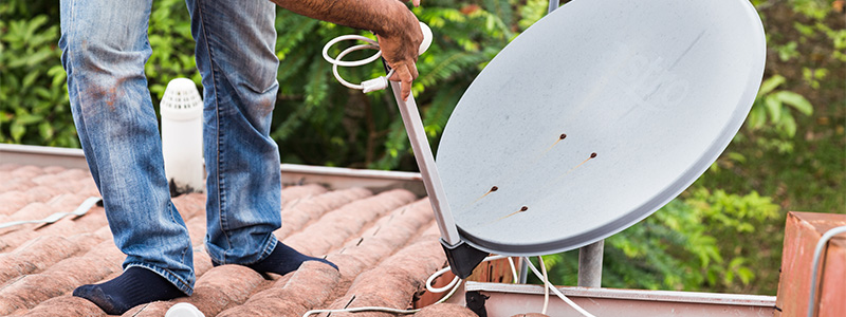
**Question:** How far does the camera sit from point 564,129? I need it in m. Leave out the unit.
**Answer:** 2.56

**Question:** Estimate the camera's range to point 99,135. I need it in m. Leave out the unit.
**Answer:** 2.36

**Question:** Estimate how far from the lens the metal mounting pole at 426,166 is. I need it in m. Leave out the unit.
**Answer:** 2.29

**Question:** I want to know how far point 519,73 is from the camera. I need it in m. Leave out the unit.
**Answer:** 2.61

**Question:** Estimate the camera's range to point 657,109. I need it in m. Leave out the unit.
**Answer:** 2.42

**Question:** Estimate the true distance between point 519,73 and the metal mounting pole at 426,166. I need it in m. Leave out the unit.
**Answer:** 0.43

